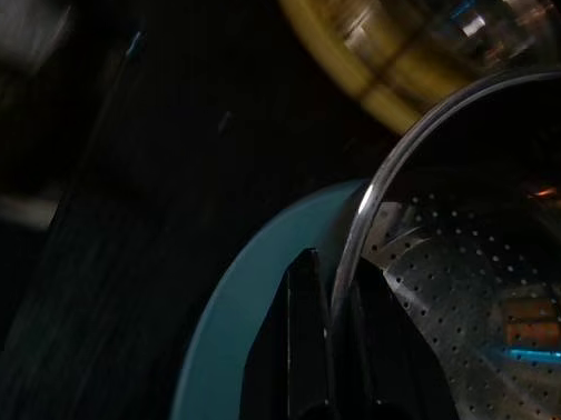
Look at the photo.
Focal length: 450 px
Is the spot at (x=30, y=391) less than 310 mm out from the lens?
yes

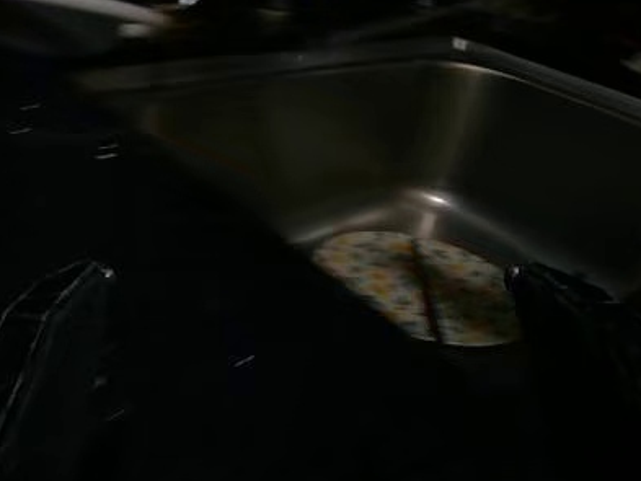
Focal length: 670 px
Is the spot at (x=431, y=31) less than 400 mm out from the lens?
no

